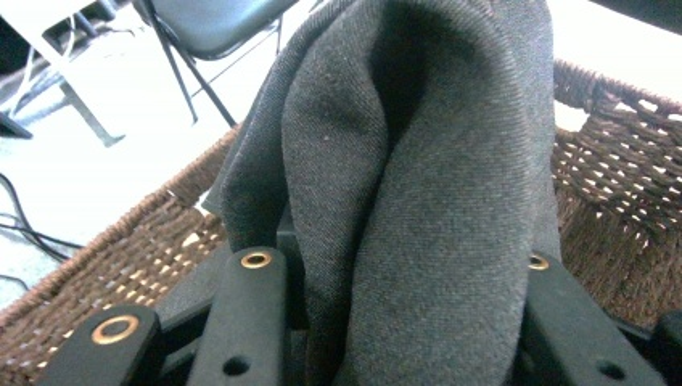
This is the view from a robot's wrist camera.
As for the woven basket wall at pixel (121,258) and the spot at (566,348), the farther away is the woven basket wall at pixel (121,258).
The woven basket wall at pixel (121,258) and the spot at (538,303) sit about 245 millimetres from each other.
Between the spot at (266,293) and the spot at (558,187), the more distant from the lens is the spot at (558,187).
